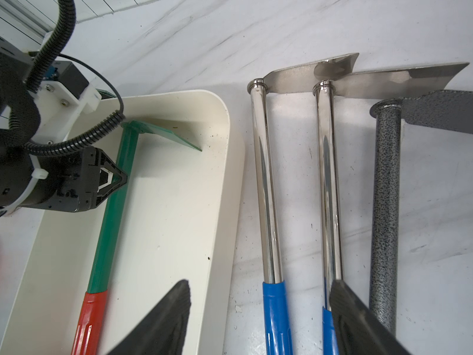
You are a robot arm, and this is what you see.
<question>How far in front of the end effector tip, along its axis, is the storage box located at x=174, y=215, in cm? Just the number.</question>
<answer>17</answer>
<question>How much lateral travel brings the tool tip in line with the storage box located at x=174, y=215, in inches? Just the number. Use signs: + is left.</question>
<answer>+5</answer>
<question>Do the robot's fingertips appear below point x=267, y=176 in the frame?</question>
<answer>yes</answer>
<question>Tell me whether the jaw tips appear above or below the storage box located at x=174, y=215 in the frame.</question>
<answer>below</answer>
